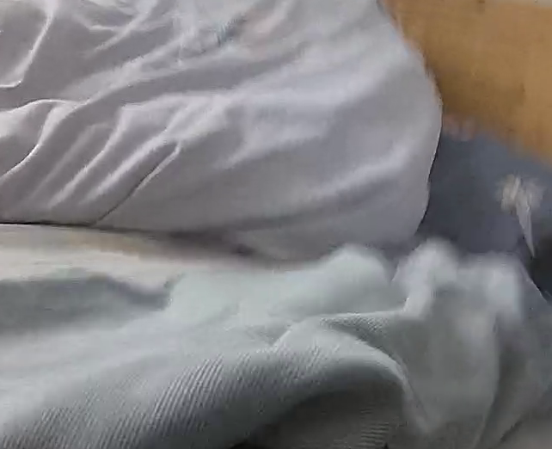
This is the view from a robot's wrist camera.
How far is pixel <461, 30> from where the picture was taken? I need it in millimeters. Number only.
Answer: 1189
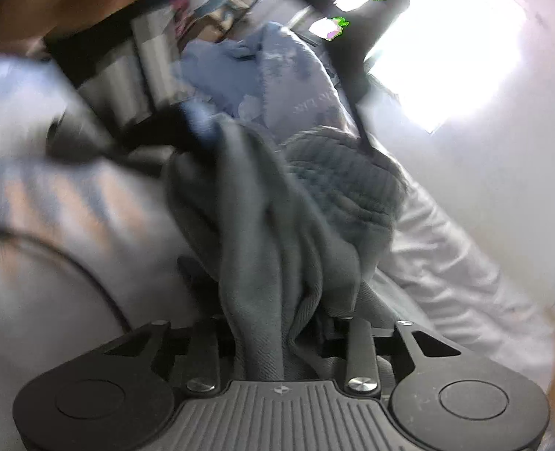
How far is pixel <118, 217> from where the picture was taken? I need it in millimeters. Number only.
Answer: 163
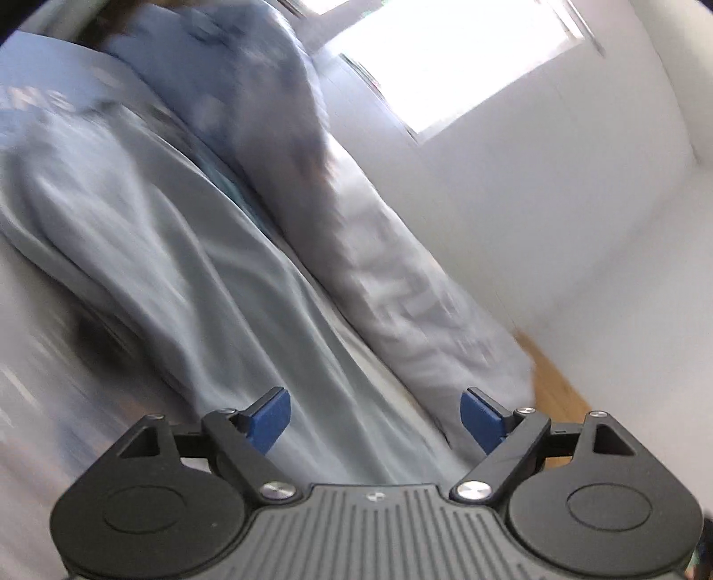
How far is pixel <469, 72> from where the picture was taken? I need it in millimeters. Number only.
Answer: 1139
